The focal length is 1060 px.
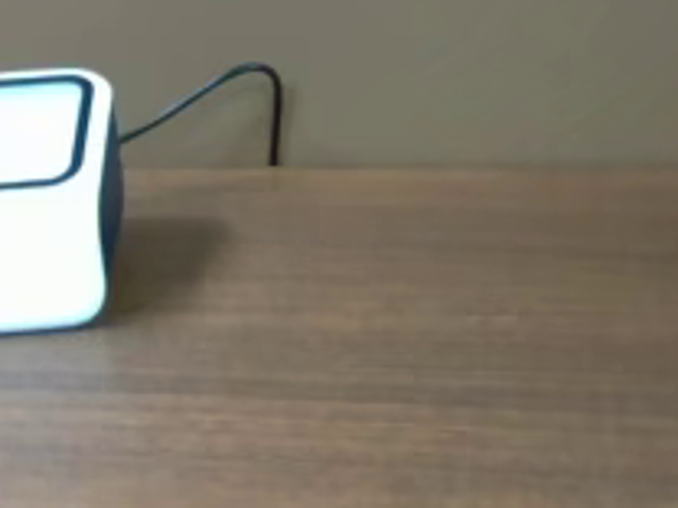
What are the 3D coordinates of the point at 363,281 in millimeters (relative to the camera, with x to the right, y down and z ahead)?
(13, 13, 519)

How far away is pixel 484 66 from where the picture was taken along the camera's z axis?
23.93 inches

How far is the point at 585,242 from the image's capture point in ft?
1.77

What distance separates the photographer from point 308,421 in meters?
0.42

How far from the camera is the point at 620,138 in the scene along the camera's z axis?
0.62 metres

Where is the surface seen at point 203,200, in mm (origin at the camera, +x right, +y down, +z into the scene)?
(-77, -32, 617)

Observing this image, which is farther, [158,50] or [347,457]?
[158,50]

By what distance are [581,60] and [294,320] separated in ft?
0.78

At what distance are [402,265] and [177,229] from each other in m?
0.13

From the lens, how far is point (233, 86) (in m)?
0.64

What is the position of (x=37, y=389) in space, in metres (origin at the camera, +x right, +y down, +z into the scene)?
(-0.127, 0.057, 0.460)

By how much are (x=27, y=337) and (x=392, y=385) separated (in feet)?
0.57

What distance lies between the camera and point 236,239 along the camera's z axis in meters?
0.57

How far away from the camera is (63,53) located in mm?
643

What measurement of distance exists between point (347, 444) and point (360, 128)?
0.27 metres

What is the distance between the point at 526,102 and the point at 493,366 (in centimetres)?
22.0

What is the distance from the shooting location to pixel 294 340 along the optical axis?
0.48 meters

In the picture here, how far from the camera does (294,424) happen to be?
425 millimetres

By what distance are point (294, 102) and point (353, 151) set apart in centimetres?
4.7
